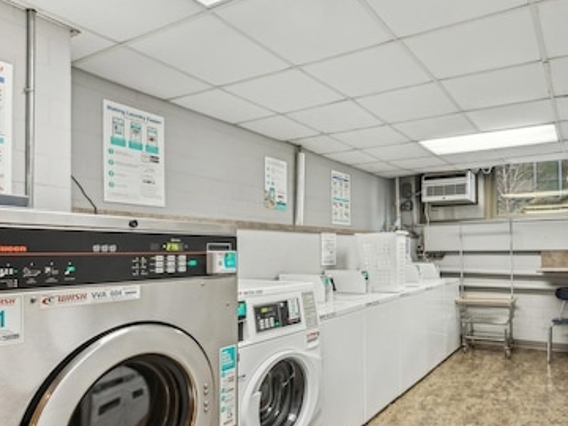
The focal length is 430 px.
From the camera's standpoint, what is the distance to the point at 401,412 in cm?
322

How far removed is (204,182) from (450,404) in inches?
105

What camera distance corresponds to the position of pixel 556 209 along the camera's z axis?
4.95 metres

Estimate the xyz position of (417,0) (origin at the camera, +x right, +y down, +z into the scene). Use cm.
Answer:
(57, -88, 184)

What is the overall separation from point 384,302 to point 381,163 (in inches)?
84.9

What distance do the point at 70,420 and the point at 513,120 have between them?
3.41m

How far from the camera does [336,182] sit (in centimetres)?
488

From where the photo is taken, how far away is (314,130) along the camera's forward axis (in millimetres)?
3727

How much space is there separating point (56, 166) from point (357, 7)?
61.1 inches

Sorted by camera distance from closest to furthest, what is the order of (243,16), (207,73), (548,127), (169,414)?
(169,414)
(243,16)
(207,73)
(548,127)

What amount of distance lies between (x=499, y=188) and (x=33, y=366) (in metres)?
5.53

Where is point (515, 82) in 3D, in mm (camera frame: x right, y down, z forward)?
(1436, -805, 2569)

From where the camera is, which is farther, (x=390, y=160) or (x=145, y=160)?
(x=390, y=160)

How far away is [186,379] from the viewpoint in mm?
1316

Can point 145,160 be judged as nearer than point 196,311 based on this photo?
No

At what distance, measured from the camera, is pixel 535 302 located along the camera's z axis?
4.96m

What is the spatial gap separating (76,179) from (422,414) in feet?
9.43

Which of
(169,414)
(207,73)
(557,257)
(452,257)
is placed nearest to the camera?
(169,414)

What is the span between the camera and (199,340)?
1.34m

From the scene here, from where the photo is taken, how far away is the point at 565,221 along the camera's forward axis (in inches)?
189

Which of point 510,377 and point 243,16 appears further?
point 510,377

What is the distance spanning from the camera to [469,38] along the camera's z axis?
210 cm

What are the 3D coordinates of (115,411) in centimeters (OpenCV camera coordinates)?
(-45, 55, 124)
